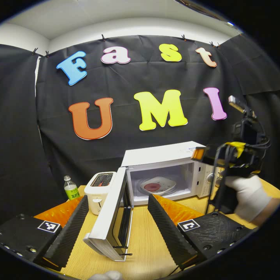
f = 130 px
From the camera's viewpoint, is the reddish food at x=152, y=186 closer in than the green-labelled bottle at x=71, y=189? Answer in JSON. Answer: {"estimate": false}
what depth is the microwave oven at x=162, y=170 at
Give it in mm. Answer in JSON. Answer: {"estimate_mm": 662}
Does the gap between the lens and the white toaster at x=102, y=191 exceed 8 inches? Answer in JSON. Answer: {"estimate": true}
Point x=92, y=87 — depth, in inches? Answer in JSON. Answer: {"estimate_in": 29}
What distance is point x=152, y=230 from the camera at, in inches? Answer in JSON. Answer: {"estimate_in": 13}
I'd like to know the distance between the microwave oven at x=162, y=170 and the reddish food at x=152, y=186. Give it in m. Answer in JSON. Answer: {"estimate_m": 0.13}
